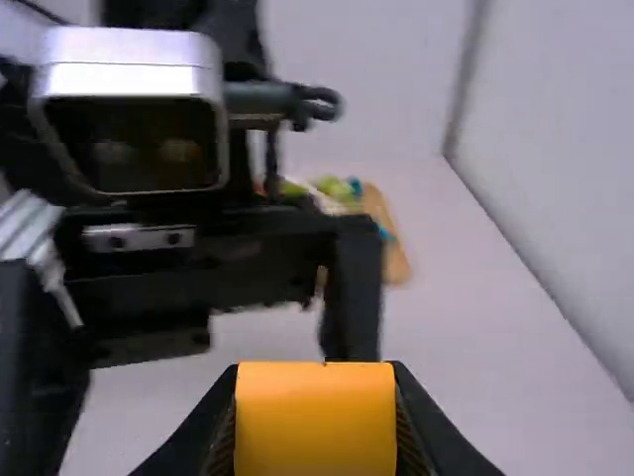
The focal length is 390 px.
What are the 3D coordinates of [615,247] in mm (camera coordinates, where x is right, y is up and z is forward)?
(327, -5, 423)

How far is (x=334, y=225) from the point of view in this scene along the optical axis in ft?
0.471

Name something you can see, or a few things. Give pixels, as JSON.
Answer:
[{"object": "yellow block", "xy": [315, 432]}]

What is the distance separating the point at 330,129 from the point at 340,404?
794 millimetres

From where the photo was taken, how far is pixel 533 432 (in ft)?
1.177

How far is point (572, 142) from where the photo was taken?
476 millimetres

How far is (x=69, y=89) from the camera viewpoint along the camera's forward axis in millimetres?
85

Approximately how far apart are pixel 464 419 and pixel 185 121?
0.378 m

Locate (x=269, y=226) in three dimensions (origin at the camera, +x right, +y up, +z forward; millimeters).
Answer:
(-18, 6, 141)

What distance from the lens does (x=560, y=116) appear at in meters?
0.492

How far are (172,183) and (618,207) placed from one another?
0.476m

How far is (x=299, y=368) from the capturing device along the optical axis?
8.2 centimetres

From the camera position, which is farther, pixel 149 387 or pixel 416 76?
pixel 416 76

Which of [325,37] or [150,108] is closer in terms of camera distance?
[150,108]

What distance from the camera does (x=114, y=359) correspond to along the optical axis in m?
0.156

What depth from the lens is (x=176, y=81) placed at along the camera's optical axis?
3.57 inches
